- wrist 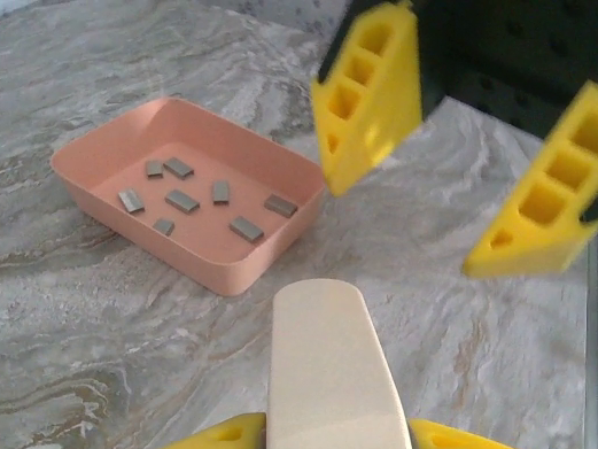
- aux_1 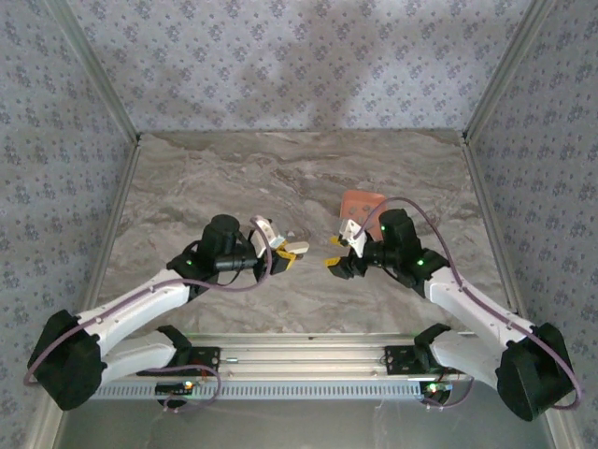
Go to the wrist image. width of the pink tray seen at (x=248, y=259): 7 inches
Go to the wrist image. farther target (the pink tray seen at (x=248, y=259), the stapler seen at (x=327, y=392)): the pink tray
